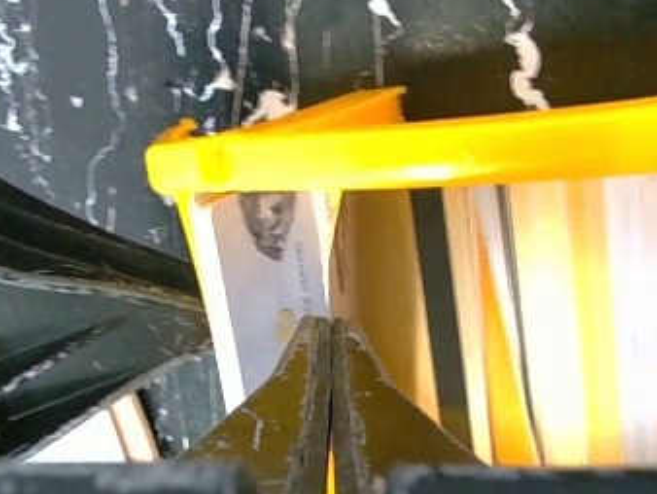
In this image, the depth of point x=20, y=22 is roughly 270 mm.
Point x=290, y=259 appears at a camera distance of 202 mm.
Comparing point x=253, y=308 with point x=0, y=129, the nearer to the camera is point x=253, y=308.
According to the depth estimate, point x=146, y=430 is 301 mm from the camera.
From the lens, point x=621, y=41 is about 175 mm away.
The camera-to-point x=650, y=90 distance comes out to 175 mm.
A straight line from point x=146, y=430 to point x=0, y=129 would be 130 mm long.
